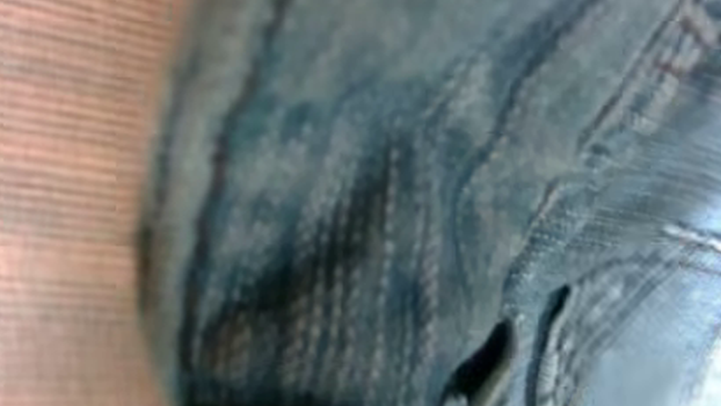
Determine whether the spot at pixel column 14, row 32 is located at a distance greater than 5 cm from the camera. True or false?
true
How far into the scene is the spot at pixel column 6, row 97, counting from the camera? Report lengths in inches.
roughly 4.3 in
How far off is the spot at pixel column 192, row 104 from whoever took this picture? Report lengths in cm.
roughly 11.8 cm
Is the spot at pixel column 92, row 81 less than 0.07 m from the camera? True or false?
false
